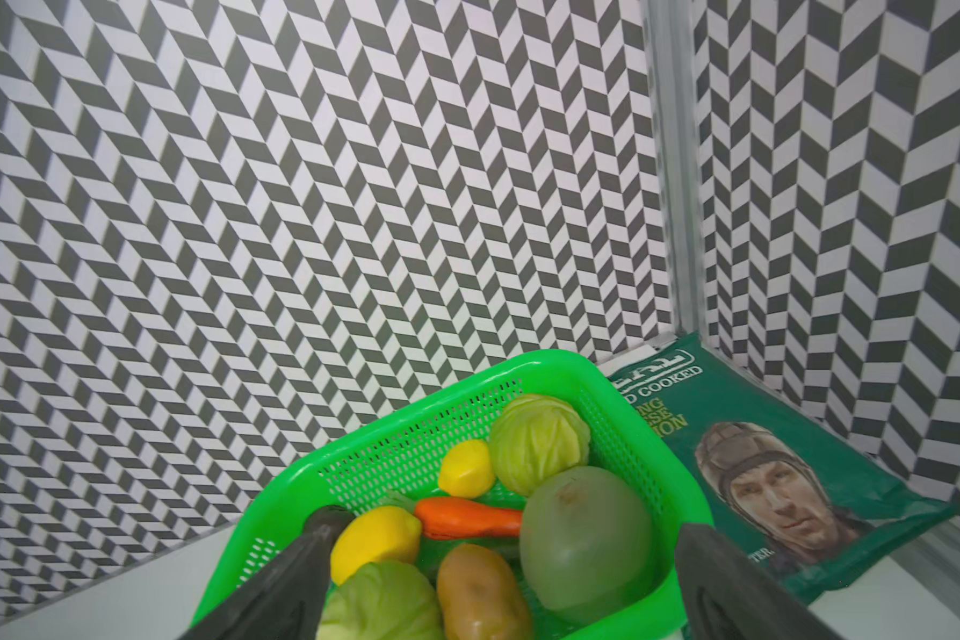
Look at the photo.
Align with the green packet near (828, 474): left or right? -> That's right.
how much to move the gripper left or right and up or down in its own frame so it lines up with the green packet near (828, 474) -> It's 264 millimetres to the right and 119 millimetres down.
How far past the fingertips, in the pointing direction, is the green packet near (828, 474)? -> Around 137 millimetres to go.
